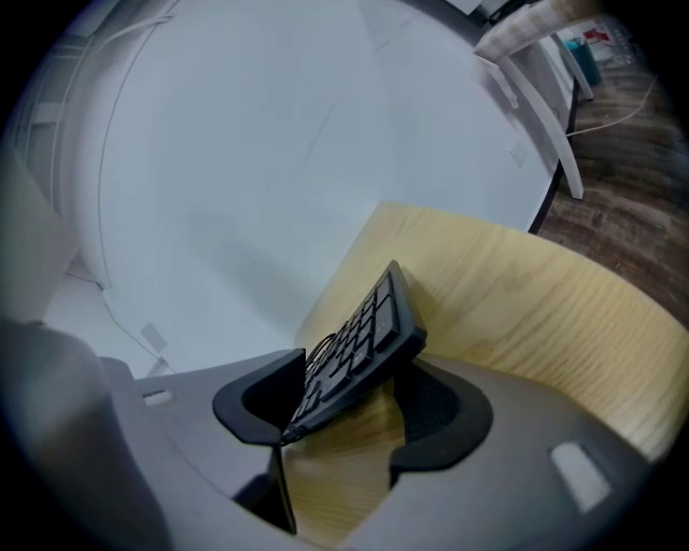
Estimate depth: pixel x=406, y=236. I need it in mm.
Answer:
roughly 241mm
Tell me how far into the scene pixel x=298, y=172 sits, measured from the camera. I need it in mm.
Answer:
roughly 389mm
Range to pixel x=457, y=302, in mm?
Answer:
roughly 118mm
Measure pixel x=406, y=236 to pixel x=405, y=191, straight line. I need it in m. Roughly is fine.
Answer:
roughly 0.28m
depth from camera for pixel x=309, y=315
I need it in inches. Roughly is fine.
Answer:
roughly 22in
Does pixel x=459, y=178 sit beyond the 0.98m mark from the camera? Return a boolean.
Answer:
false
